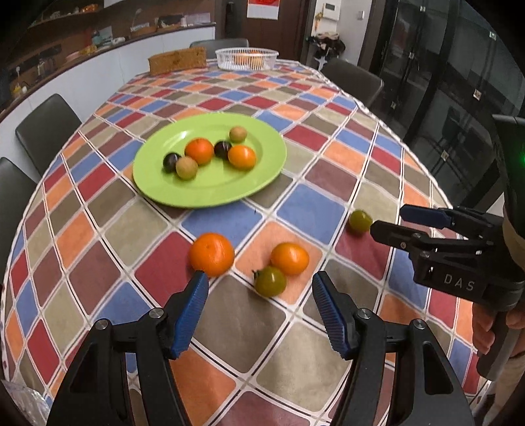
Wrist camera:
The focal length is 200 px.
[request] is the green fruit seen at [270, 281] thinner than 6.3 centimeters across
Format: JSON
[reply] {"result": true}
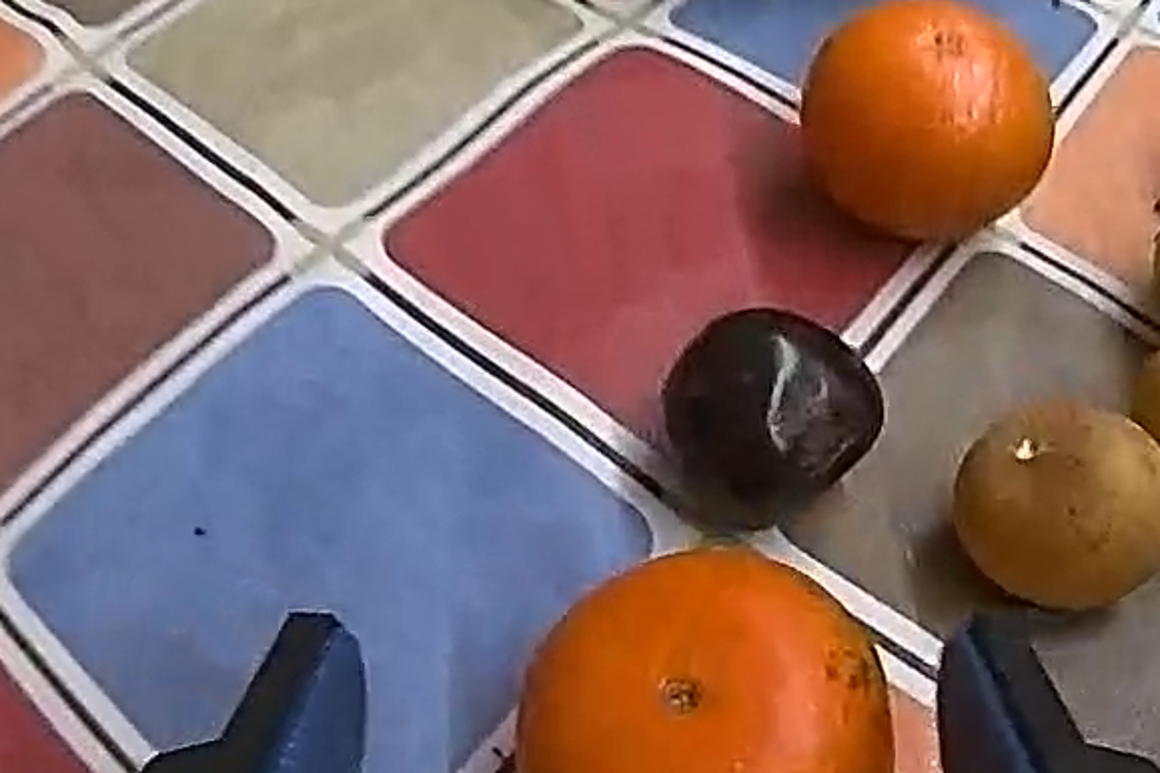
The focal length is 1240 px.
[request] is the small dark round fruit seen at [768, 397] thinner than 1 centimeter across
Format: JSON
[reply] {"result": false}
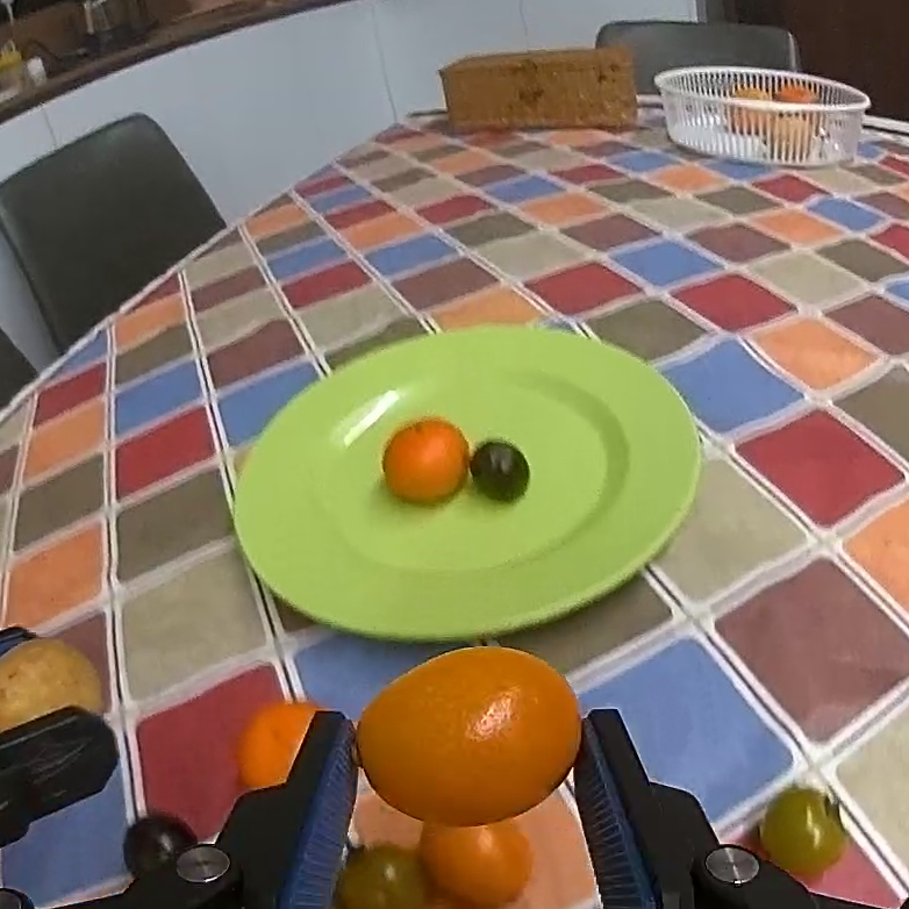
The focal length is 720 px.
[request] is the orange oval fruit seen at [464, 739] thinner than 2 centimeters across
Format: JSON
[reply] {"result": false}
